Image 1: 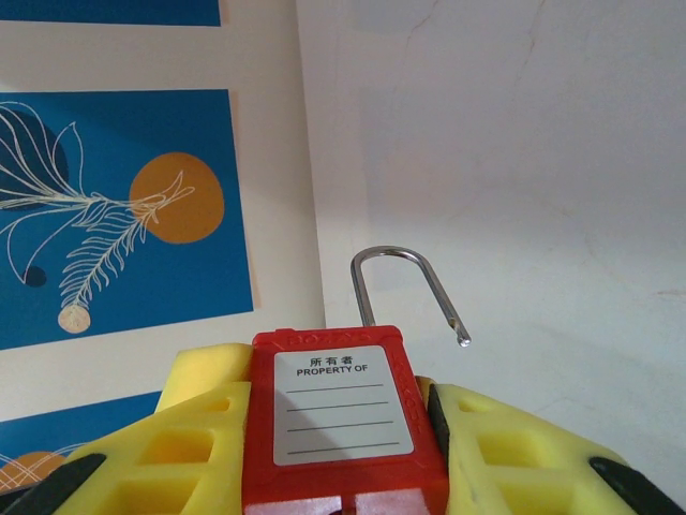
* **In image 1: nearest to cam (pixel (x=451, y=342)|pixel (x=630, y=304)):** Pixel (x=630, y=304).
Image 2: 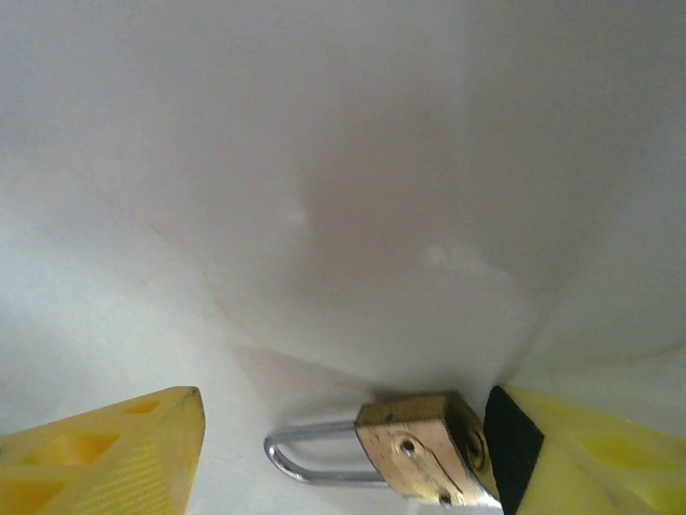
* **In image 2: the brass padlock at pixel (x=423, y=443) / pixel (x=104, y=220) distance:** 102mm.
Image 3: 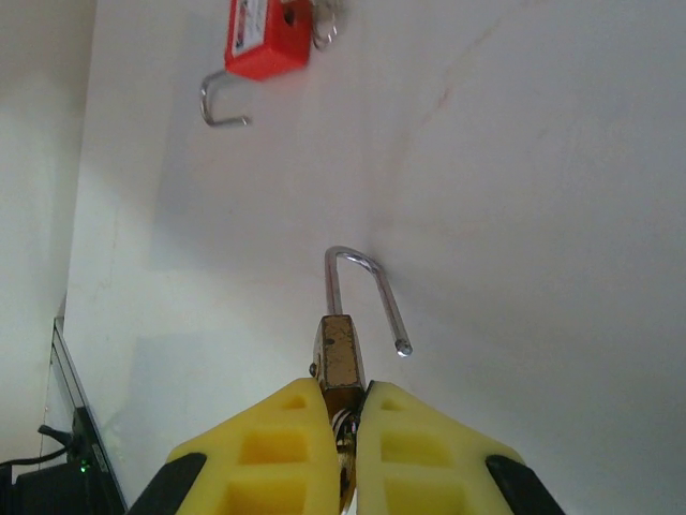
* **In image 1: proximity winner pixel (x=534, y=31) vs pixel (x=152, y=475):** Pixel (x=152, y=475).
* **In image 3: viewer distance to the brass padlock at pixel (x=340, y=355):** 93mm.
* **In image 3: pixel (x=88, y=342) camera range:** 485mm.
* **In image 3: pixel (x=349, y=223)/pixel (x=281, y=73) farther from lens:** Pixel (x=281, y=73).
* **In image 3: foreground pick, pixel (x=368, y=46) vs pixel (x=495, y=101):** Pixel (x=495, y=101).
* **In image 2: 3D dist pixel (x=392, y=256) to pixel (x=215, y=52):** 50mm.
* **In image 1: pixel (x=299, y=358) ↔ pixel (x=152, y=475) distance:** 43mm.
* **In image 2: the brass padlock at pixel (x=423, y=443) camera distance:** 94mm.
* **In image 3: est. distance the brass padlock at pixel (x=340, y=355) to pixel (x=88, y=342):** 496mm.
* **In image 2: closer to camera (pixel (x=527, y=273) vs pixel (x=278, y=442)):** Pixel (x=527, y=273).
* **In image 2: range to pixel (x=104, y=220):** 117mm.
